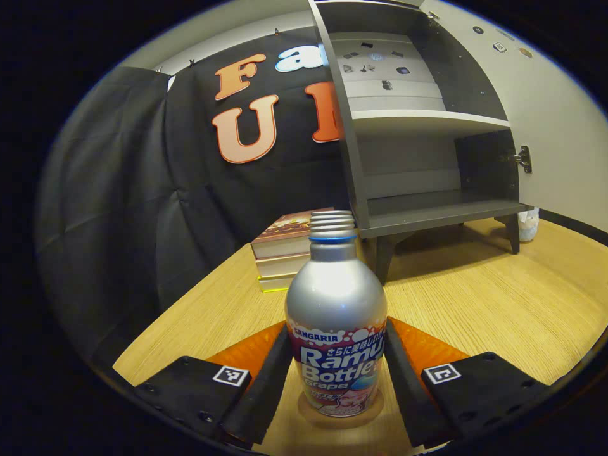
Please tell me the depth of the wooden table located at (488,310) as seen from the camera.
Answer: 188 mm.
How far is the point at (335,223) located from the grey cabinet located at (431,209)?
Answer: 313 mm.
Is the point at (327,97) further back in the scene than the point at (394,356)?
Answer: Yes.
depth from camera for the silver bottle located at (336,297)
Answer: 98 mm.
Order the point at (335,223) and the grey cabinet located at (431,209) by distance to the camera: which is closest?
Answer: The point at (335,223).
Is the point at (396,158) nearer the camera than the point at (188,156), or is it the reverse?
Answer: The point at (396,158).
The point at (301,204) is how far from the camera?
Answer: 823 mm.
